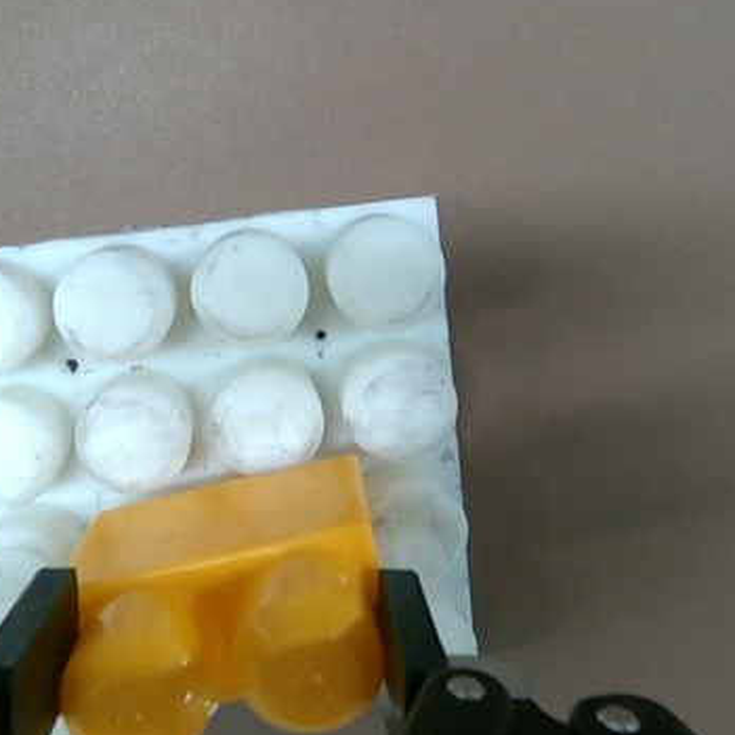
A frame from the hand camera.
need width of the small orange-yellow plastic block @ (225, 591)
0.053 meters.
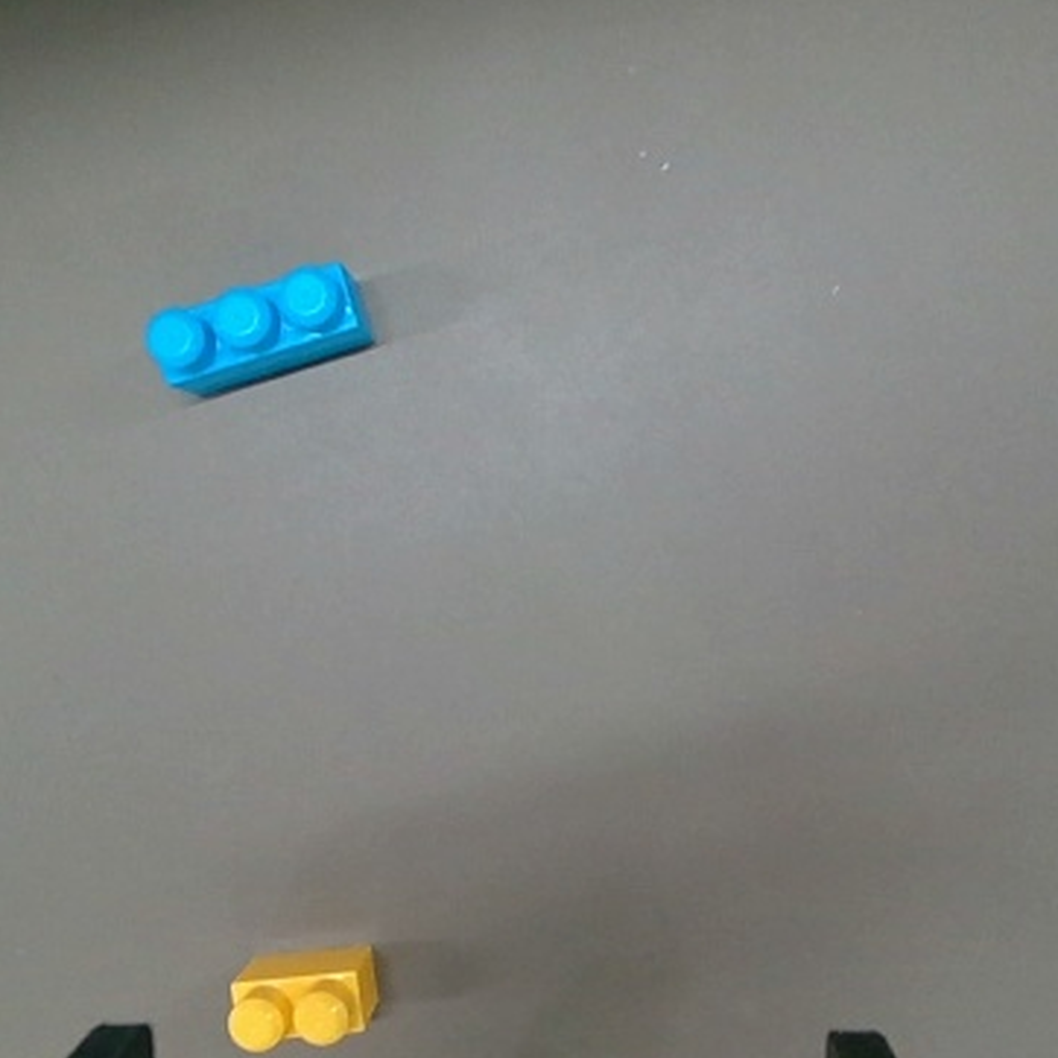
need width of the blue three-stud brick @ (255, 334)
0.042 meters.
